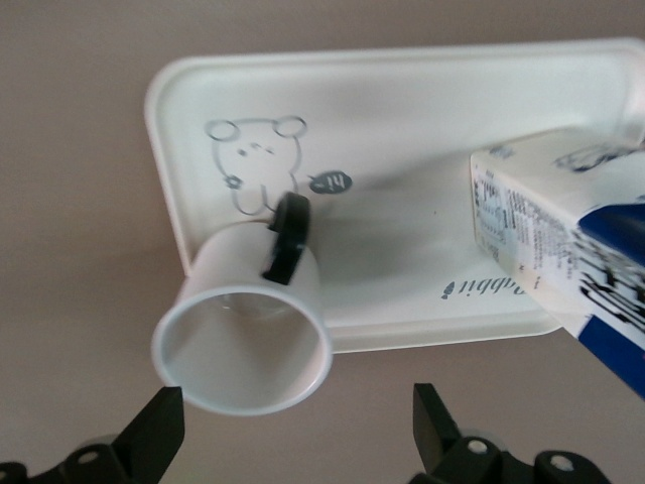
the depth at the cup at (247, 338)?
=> 0.280 m.
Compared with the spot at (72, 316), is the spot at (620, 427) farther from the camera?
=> Yes.
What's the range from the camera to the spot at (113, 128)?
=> 0.232 m.
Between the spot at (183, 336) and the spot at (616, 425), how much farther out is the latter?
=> 0.184 m.
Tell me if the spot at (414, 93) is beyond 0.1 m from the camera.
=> Yes.
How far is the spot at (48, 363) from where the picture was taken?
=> 0.314 m.
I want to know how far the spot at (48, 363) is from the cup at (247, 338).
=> 0.175 m.
